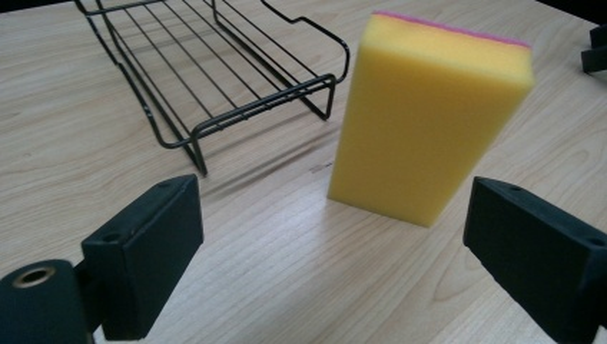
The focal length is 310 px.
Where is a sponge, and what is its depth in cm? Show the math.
Position in the image: (430, 119)
Endpoints: (346, 106), (493, 139)
Size in the image = sqrt((493 - 346)^2 + (139 - 106)^2) = 151 px
True size ≈ 6.7 cm
Distance from the camera = focal length * true size / size in the image = 310 * 6.7 / 151 = 13.8 cm
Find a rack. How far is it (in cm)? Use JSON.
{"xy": [215, 79], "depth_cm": 27.9}
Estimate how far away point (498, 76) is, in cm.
11.8
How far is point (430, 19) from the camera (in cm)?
39.2
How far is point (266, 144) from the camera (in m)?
0.234
